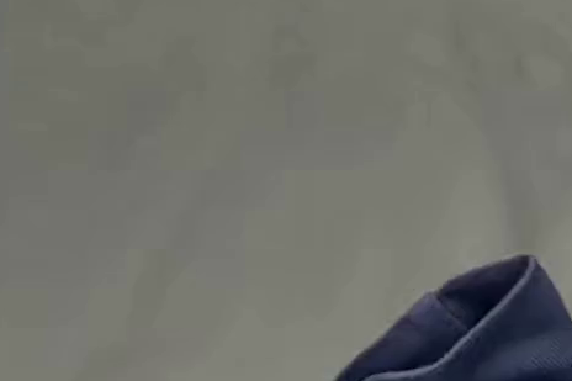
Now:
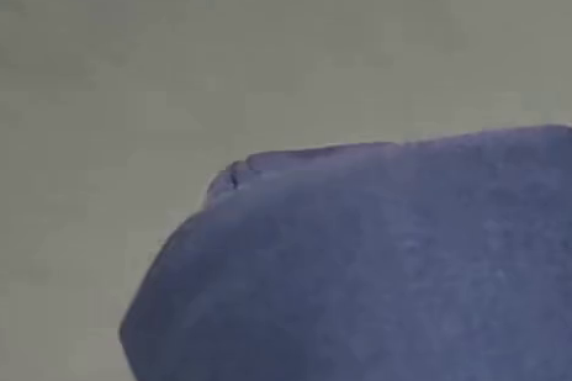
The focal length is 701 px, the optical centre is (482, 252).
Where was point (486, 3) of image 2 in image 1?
out of view
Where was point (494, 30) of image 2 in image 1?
out of view
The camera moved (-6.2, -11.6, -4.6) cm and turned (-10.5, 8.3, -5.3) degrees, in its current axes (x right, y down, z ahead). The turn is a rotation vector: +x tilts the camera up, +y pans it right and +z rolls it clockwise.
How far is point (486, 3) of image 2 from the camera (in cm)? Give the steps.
Match in image 1: out of view, so can't triangulate
Depth by eye ≈ 35.6 cm
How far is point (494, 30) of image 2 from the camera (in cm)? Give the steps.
Match in image 1: out of view, so can't triangulate
Depth by eye ≈ 35.3 cm
